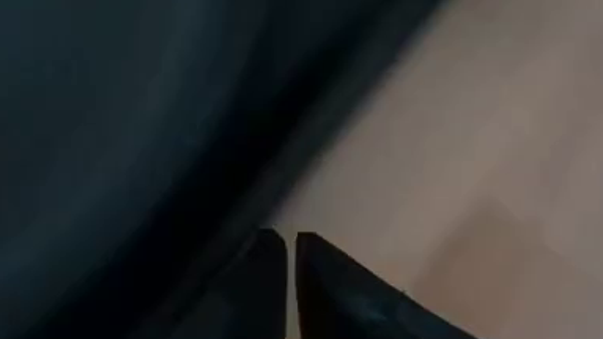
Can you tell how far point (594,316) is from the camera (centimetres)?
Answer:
13.4
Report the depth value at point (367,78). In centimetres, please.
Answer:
14.5
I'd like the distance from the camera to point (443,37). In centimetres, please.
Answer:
15.2
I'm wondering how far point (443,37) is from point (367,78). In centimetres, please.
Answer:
2.7
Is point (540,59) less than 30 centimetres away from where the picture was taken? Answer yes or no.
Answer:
Yes
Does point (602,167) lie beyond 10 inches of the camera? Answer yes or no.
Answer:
No
